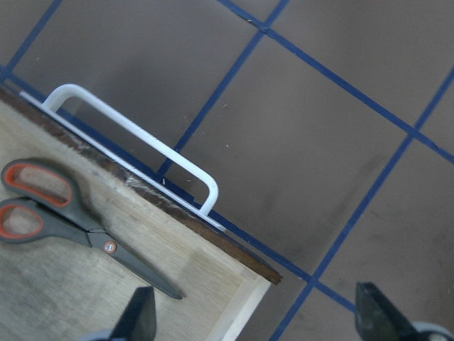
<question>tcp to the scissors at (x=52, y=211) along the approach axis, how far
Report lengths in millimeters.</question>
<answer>Roughly 139 millimeters</answer>
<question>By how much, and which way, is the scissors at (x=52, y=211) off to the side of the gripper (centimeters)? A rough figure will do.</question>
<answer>Left 17 centimeters</answer>
